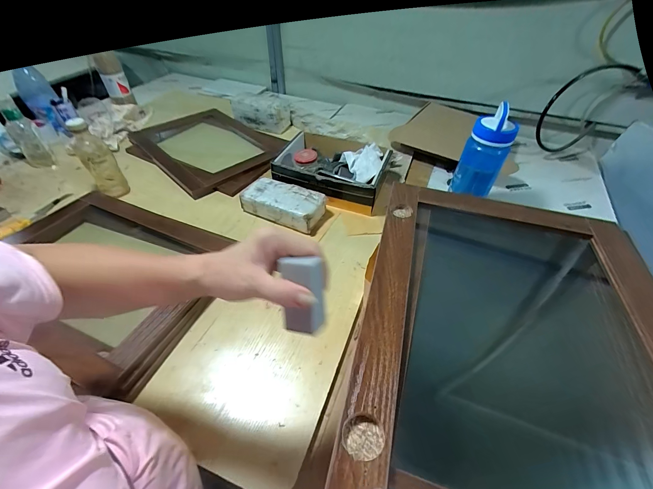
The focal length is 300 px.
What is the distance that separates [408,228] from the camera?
43.2cm

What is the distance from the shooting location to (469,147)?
738 mm

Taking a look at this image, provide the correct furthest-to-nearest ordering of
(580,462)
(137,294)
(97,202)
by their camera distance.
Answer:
1. (580,462)
2. (97,202)
3. (137,294)

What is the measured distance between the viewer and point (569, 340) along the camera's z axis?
161.6 cm

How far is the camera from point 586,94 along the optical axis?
3.287ft

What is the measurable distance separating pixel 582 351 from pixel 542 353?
21.4 centimetres

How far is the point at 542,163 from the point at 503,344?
137.9 centimetres

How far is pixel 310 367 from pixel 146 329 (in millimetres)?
292

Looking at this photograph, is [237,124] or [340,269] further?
[237,124]

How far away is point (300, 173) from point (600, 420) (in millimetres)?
2341

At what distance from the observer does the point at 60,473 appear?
0.662ft

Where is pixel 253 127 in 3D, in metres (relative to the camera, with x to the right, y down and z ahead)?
(-0.278, -0.447, 1.133)

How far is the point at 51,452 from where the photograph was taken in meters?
0.206

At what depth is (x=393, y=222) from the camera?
1.449ft

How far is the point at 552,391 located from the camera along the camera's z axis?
1834mm

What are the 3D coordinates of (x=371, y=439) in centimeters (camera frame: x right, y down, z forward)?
(3.8, 16.8, 25.7)

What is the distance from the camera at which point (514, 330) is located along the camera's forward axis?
1882mm

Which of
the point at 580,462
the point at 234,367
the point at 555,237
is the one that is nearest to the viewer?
the point at 234,367

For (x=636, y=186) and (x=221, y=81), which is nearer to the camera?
(x=636, y=186)

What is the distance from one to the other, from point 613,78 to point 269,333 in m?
1.287

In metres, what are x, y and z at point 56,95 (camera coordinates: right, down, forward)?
(-0.994, -0.551, 1.098)

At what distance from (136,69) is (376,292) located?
1.908 meters

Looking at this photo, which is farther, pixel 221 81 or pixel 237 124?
pixel 221 81
